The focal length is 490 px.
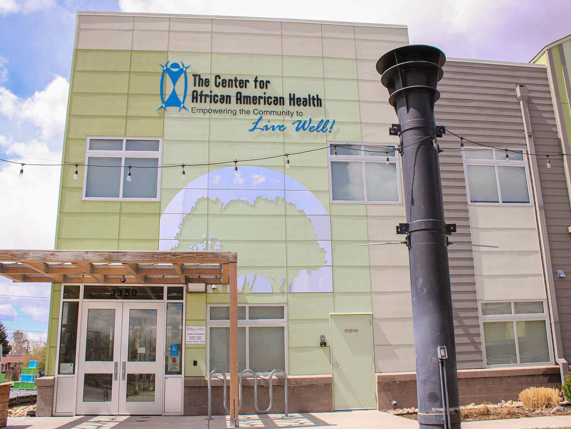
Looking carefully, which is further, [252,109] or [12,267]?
[252,109]

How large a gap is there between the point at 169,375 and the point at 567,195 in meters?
11.4

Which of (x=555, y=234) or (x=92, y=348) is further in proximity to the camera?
(x=555, y=234)

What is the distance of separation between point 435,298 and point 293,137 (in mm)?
7513

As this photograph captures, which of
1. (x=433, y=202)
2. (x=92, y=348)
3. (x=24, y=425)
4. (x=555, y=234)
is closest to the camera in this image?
(x=433, y=202)

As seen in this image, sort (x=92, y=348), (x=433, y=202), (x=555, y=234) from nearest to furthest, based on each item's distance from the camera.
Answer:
(x=433, y=202)
(x=92, y=348)
(x=555, y=234)

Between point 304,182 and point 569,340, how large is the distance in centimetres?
784

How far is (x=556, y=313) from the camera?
40.5 feet

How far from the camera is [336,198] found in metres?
12.5

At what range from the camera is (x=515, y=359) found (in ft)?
40.1

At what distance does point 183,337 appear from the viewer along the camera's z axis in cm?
1119

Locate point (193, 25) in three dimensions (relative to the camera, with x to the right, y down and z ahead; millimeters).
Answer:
(-2453, -5026, 13067)

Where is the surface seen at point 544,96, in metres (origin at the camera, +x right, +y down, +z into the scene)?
(7.42, -3.37, 13.94)

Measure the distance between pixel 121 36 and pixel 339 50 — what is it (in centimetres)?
583

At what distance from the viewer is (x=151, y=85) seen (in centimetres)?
1266

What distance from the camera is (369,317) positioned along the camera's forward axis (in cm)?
1181

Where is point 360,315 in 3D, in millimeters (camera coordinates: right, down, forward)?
(1826, 2447, 11785)

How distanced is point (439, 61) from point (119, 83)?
344 inches

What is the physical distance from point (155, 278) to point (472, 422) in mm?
7442

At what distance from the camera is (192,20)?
42.9ft

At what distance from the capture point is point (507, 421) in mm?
9605

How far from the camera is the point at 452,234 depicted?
12932mm

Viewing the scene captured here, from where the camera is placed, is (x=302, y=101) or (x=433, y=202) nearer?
(x=433, y=202)
